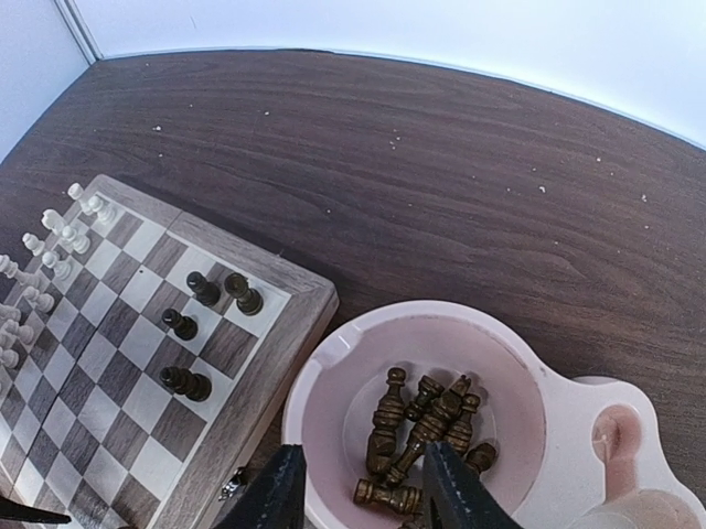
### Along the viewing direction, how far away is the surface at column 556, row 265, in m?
Roughly 0.255 meters.

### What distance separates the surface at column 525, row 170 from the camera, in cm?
Roughly 30.3 centimeters.

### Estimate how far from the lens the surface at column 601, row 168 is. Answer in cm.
Roughly 30.1 centimeters.

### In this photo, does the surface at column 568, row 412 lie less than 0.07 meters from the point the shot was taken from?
No.

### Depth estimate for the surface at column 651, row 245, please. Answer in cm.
Roughly 25.6 centimeters.

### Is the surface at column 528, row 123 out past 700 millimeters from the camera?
No.

